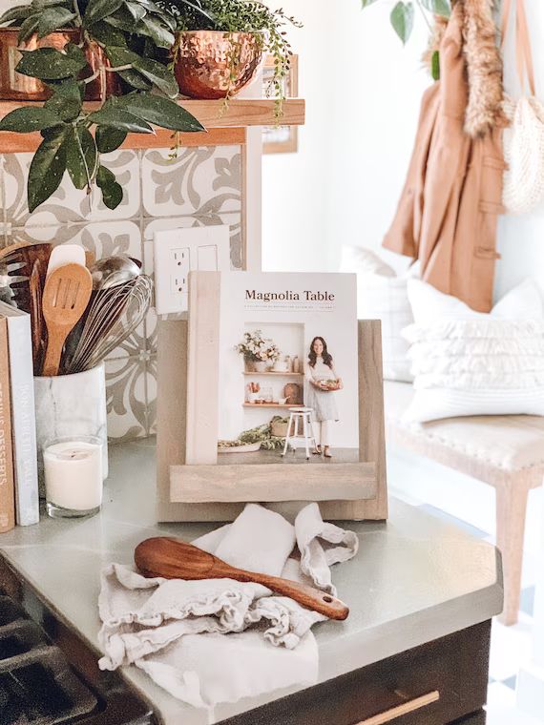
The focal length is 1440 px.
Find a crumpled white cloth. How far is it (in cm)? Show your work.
Position in the image: (224, 609)
Endpoints: (102, 668), (356, 549)
Size in pixels = √((356 - 102)² + (668 - 549)²) = 280 px
Physical size ≈ 32.3 cm
Distance from the camera = focal length · physical size / size in pixels = 1440 · 32.3 / 280 = 166.1 cm
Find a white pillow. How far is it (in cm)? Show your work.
Position in the image: (382, 306)
Endpoints: (361, 247), (410, 382)
Size in pixels = √((410 - 361)² + (382 - 247)²) = 144 px
Physical size ≈ 40.6 cm
Distance from the camera = focal length · physical size / size in pixels = 1440 · 40.6 / 144 = 406.0 cm
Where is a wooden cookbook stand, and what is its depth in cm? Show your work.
Position in the image: (252, 482)
Endpoints: (158, 388), (386, 497)
Size in pixels = √((386 - 158)² + (497 - 388)²) = 253 px
Physical size ≈ 33.6 cm
Distance from the camera = focal length · physical size / size in pixels = 1440 · 33.6 / 253 = 191.2 cm
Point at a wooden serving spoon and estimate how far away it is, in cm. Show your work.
Position in the image: (211, 567)
Endpoints: (135, 549), (348, 611)
Size in pixels = √((348 - 135)² + (611 - 549)²) = 222 px
Physical size ≈ 27.2 cm
Distance from the camera = focal length · physical size / size in pixels = 1440 · 27.2 / 222 = 176.4 cm
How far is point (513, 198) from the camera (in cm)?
398.0
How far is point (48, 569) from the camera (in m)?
1.826
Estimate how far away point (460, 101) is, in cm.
401.2
